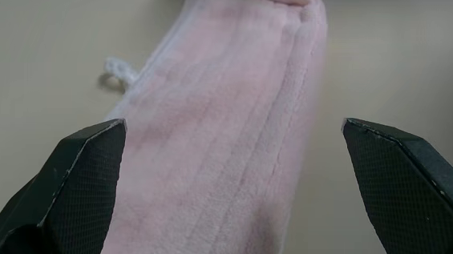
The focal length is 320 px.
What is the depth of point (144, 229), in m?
0.130
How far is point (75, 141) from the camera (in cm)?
7.4
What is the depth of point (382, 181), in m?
0.080
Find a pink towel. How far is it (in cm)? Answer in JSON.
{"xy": [218, 106], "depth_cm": 17.6}
